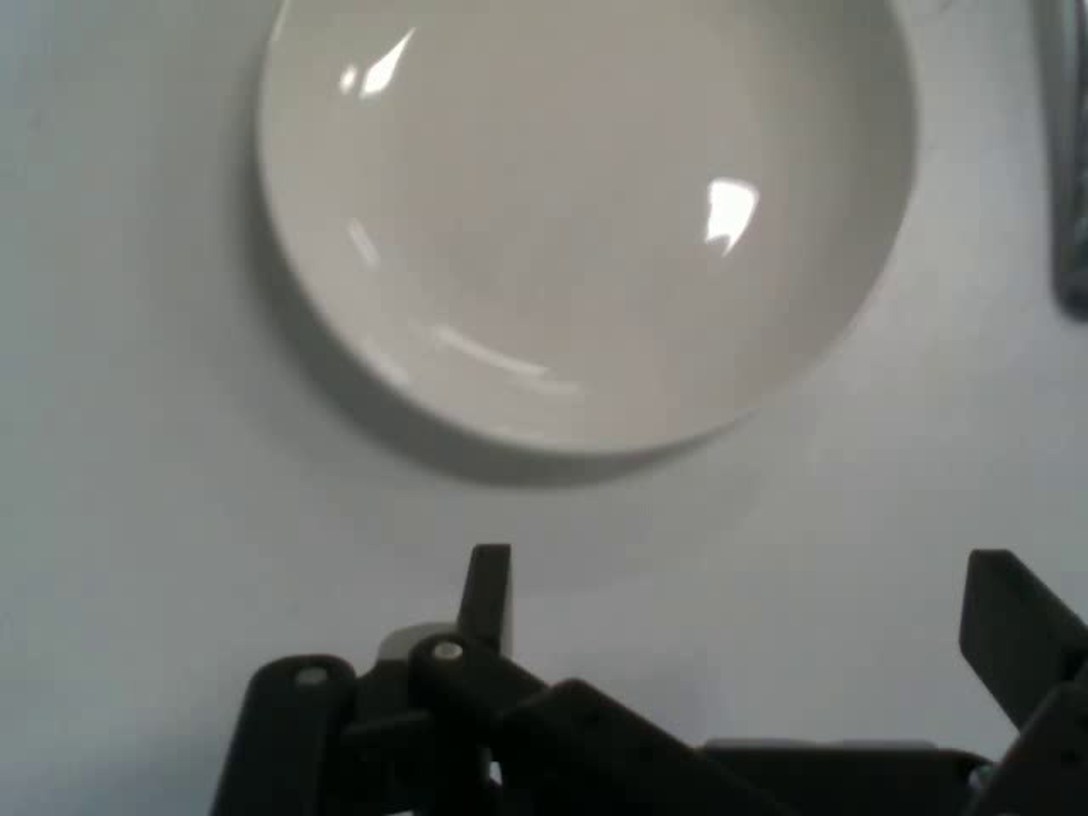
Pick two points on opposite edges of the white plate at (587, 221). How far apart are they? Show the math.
Physical size: about 17.1 cm
Edge pixels: (276, 226), (896, 226)
Apparent size = 896 - 276 = 620 px
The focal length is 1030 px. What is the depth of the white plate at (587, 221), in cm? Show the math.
Distance from the camera = focal length * physical size / apparent size = 1030 * 17.1 / 620 = 28.4 cm
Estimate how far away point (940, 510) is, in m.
0.31
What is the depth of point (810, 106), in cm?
30.9
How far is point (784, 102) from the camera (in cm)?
31.1
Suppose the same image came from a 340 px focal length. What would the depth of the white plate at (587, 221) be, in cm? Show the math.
Distance from the camera = focal length * physical size / apparent size = 340 * 17.1 / 620 = 9.4 cm
